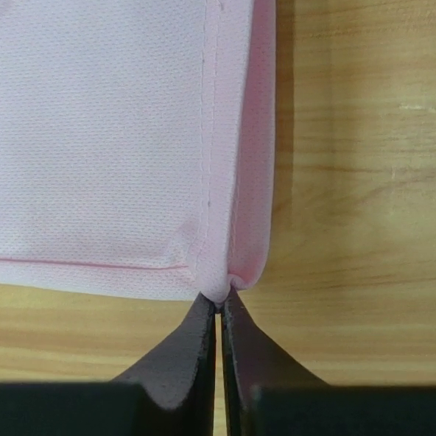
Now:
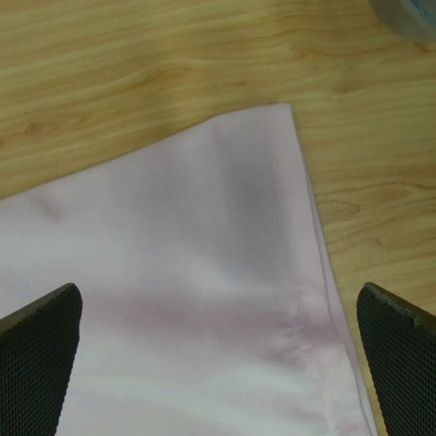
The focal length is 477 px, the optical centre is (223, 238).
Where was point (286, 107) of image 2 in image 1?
out of view
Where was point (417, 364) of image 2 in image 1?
on the gripper
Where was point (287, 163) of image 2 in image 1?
out of view
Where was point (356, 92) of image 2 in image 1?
out of view
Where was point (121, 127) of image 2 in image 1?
out of view
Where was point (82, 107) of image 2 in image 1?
out of view
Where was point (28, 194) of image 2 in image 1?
out of view
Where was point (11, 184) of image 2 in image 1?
out of view
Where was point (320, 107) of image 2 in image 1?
out of view
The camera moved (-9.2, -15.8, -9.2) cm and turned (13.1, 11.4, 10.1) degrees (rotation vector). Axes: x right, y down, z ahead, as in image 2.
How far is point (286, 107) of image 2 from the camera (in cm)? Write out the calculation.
Same point in image 1: out of view, so can't triangulate
Depth ≈ 21.3 cm
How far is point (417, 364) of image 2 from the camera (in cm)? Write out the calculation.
Same point in image 1: it moves with the camera, so can't triangulate
Depth ≈ 10.6 cm
